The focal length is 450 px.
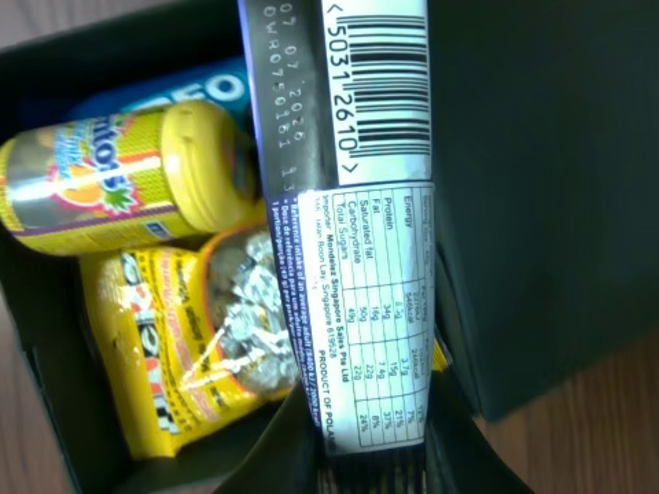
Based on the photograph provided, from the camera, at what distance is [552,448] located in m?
0.266

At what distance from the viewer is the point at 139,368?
0.223 metres

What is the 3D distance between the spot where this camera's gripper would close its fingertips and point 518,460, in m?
0.229

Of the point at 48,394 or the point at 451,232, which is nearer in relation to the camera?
the point at 451,232

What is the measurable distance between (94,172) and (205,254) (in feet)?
0.175

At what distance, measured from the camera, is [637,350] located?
0.255 m

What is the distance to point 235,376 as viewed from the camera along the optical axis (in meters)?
0.206

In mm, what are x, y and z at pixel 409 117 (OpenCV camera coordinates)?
(13, -21, 71)

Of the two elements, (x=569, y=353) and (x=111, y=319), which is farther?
(x=111, y=319)

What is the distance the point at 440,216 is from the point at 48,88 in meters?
0.189

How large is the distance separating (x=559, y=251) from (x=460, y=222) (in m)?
0.057

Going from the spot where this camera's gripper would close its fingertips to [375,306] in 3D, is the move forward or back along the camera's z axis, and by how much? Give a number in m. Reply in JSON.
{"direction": "back", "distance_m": 0.022}

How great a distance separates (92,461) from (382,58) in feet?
0.753

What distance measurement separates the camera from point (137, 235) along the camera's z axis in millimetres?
189

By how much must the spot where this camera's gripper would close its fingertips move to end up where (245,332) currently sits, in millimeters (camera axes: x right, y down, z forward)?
(-45, 4, 111)

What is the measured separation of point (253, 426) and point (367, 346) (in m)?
0.167

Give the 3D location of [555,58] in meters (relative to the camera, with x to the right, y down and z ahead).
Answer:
(0.106, -0.088, 0.199)

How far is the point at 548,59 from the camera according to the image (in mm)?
197

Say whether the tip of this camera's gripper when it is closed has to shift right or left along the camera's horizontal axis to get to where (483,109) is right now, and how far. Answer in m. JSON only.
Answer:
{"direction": "right", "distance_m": 0.059}

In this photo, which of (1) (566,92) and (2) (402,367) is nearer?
(2) (402,367)

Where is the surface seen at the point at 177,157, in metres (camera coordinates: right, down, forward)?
(-0.058, -0.035, 0.176)

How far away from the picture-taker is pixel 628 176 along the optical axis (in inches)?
8.76

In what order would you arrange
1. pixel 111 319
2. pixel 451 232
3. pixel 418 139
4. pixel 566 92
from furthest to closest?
pixel 111 319, pixel 566 92, pixel 451 232, pixel 418 139

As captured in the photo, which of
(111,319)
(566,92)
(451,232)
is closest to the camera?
(451,232)

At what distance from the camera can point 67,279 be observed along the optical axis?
0.230 metres

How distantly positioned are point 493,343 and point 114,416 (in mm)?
192

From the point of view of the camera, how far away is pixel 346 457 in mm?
76
